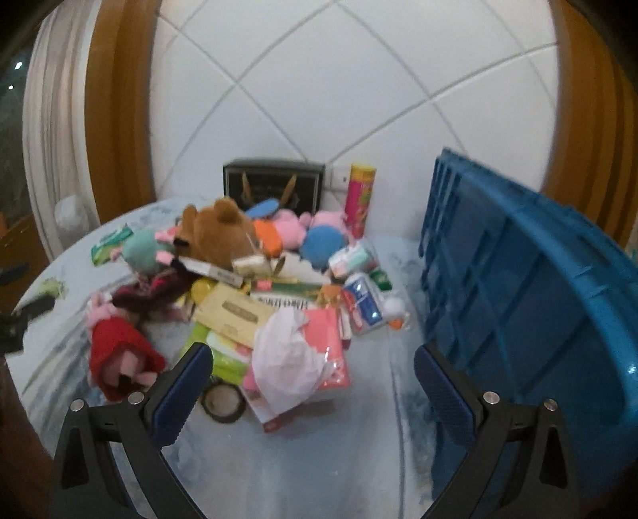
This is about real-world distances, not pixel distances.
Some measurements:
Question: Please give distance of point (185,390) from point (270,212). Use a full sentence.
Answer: Point (185,390) and point (270,212) sit about 463 mm from each other.

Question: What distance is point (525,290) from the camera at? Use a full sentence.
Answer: The camera is separated from point (525,290) by 119 mm.

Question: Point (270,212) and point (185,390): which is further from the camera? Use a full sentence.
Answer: Given point (270,212) and point (185,390), the farther one from the lens is point (270,212).

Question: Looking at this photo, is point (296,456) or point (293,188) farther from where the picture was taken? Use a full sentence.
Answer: Comparing how far point (296,456) and point (293,188) are from the camera, the farther is point (293,188).

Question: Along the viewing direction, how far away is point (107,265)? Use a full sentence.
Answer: Point (107,265) has a depth from the camera of 485 mm.

